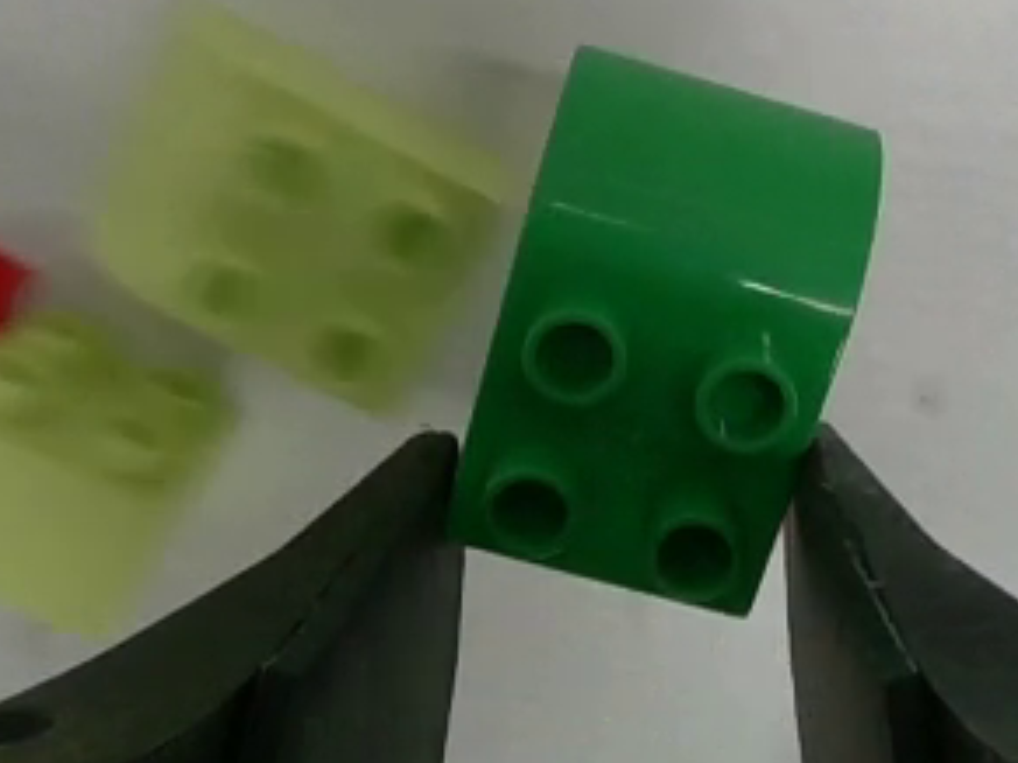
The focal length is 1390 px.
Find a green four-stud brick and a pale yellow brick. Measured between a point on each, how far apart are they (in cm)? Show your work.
Green four-stud brick: pixel (669, 334), depth ≈ 12.4 cm
Pale yellow brick: pixel (295, 246), depth ≈ 16.2 cm
Difference in the image plane ≈ 4.5 cm
Depth difference = 16.2 - 12.4 = 3.8 cm
Distance = √(difference in the image plane² + depth difference²) = √(4.5² + 3.8²) = 5.9 cm
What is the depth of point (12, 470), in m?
0.158
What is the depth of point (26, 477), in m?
0.159
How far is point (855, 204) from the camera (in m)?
0.130
